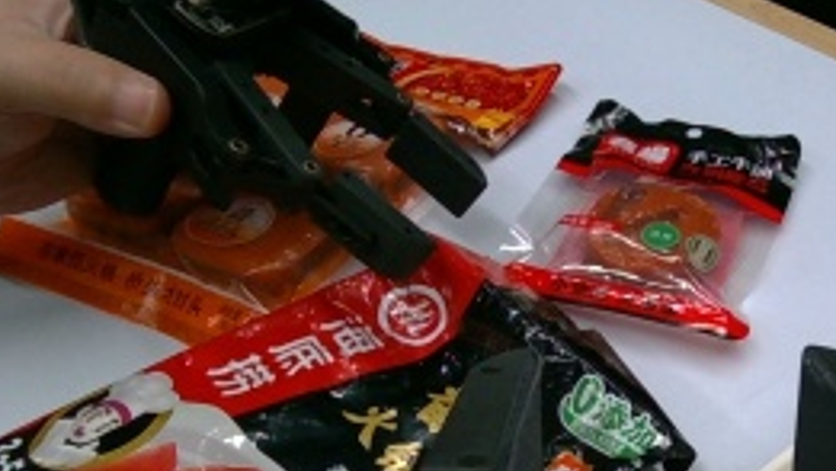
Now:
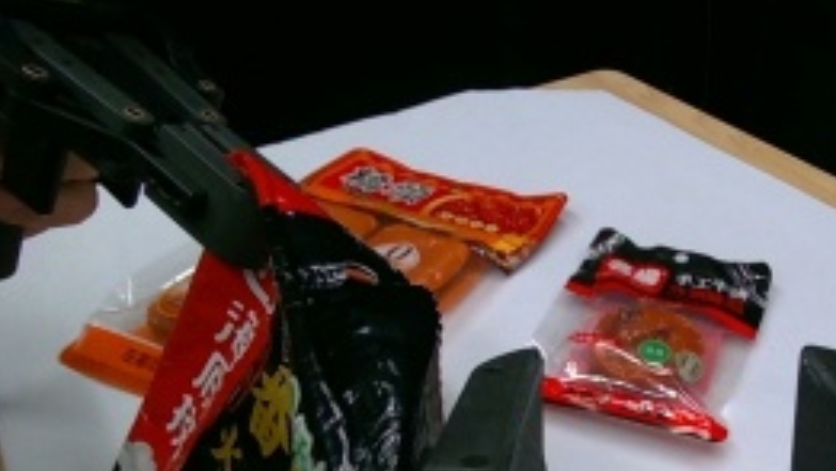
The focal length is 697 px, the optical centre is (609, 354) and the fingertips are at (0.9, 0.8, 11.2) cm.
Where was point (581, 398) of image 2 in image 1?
[574, 291]
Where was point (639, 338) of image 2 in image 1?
[642, 220]
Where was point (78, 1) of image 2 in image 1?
out of view
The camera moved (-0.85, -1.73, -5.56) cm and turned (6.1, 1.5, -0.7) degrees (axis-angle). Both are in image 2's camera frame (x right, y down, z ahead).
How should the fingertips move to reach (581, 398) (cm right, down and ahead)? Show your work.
In image 1: (574, 291)
Lens distortion: small
Without the rotation = (574, 291) rotated by (-6.1, -1.5, 0.7) degrees = (556, 365)
Disparity in y = 365 - 398 = -33 px
Pixels from centre = 365 - 354 = 11 px
Depth = (focal length * move down - pixels from centre * move ahead) / disparity = (697 * (-1.73) - 11 * (-5.56)) / (-33) = (-1205.81 - (-61.16)) / (-33) = -1144.65 / (-33) = 34.7 cm
Right of the camera = (x - centre x) * depth / focal length = (581 - 609) * 34.7 / 697 = -1.4 cm
Down from the camera = (y - centre y) * depth / focal length = (398 - 354) * 34.7 / 697 = 2.2 cm
From the fingertips = (right, down, depth) - fingertips = (-1.4, 2.2, 34.7) - (0.9, 0.8, 11.2) = (-2.3, 1.4, 23.5) cm
If I closed now, would that point be between the fingertips? no
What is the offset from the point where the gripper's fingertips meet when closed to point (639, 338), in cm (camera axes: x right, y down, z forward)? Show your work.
In image 1: (642, 220)
Lens distortion: small
Without the rotation = (642, 220) rotated by (-6.1, -1.5, 0.7) degrees = (625, 296)
Disparity in y = 296 - 338 = -42 px
Pixels from centre = 296 - 354 = -58 px
Depth = (focal length * move down - pixels from centre * move ahead) / disparity = (697 * (-1.73) - (-58) * (-5.56)) / (-42) = (-1205.81 - 322.48) / (-42) = -1528.29 / (-42) = 36.4 cm
Right of the camera = (x - centre x) * depth / focal length = (639 - 609) * 36.4 / 697 = 1.6 cm
Down from the camera = (y - centre y) * depth / focal length = (338 - 354) * 36.4 / 697 = -0.8 cm
From the fingertips = (right, down, depth) - fingertips = (1.6, -0.8, 36.4) - (0.9, 0.8, 11.2) = (0.7, -1.6, 25.2) cm
If I closed now, would that point be between the fingertips? no
